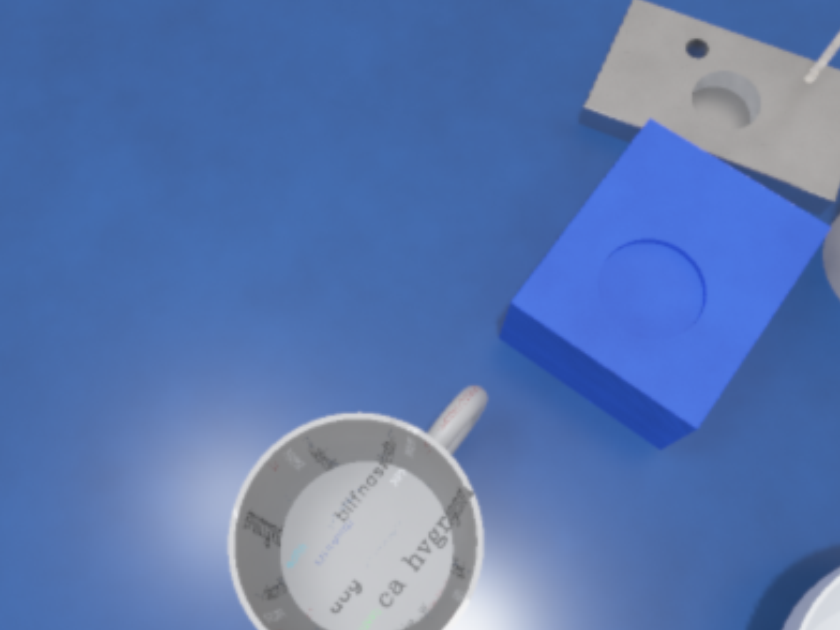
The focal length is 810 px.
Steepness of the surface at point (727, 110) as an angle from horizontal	0°
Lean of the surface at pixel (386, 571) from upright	90°
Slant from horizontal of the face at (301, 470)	83°
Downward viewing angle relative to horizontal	71°
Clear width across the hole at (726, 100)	1.3 inches
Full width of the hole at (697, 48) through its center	0.5 inches
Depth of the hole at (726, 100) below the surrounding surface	0.5 inches
